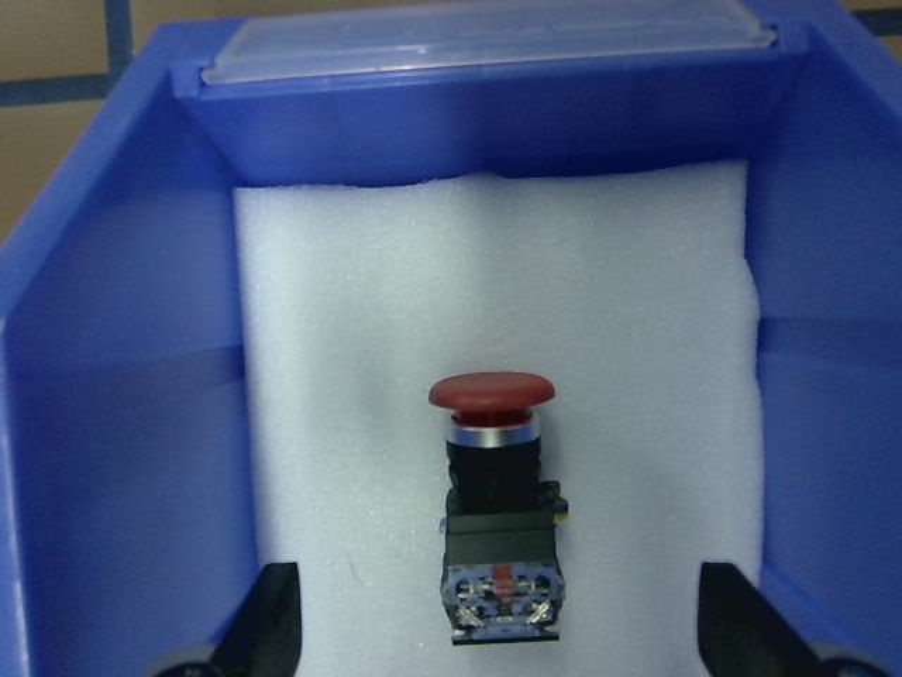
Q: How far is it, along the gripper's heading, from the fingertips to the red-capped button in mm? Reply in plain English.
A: About 30 millimeters.
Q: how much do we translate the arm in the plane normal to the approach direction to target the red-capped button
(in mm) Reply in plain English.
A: Needs 4 millimeters left and 38 millimeters up to point at the red-capped button.
